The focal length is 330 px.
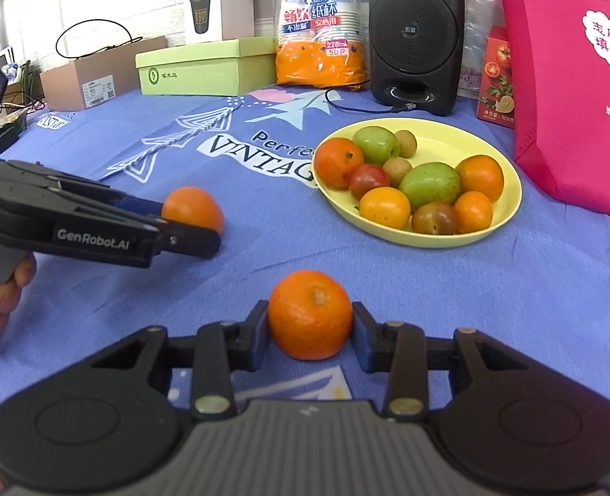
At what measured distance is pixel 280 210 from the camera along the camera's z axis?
0.255 meters

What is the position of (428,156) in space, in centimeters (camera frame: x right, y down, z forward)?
(12.2, -9.0, 30.2)

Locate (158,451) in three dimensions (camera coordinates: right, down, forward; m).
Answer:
(-0.024, 0.034, 0.043)

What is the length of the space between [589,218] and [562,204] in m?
0.032

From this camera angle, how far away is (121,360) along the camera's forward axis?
0.074m

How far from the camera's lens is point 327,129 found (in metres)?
0.364

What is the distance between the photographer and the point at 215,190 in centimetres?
27.8

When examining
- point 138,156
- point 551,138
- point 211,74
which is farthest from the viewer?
point 211,74

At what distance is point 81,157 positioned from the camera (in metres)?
0.366

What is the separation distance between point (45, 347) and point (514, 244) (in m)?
0.330

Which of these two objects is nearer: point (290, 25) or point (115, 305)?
point (115, 305)

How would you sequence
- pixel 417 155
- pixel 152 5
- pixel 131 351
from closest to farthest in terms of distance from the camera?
1. pixel 131 351
2. pixel 417 155
3. pixel 152 5

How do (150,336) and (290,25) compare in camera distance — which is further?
(290,25)

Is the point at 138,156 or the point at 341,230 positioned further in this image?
the point at 138,156

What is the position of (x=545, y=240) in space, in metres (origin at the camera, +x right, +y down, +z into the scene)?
(0.187, -0.003, 0.208)

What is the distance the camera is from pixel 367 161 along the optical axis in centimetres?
27.3

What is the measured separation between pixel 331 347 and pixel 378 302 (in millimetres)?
69

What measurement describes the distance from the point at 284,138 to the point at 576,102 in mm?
312

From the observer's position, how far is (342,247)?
0.220 metres

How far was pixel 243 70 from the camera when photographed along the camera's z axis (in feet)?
1.488

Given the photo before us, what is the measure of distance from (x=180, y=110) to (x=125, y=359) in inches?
18.56

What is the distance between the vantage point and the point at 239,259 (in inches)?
8.46

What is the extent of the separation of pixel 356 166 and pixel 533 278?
161 mm
